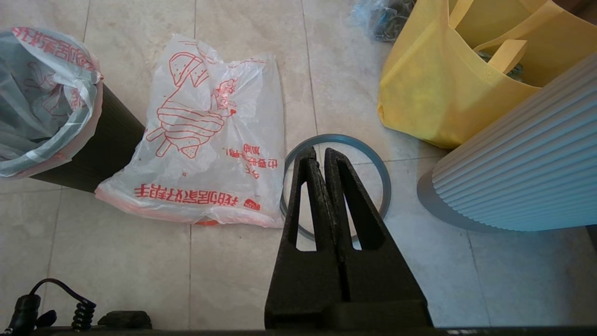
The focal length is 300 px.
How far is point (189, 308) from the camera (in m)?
0.62
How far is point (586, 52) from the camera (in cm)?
42.8
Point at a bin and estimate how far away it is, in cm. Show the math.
Position in the image: (111, 140)
Edge pixels: (67, 186), (127, 109)
Span in the image = √((127 - 67)² + (186 - 109)²) = 98 px
Actual span ≈ 19.1 cm
Distance from the camera = focal length × actual span / span in the image = 300 × 19.1 / 98 = 58.5 cm
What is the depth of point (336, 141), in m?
0.72
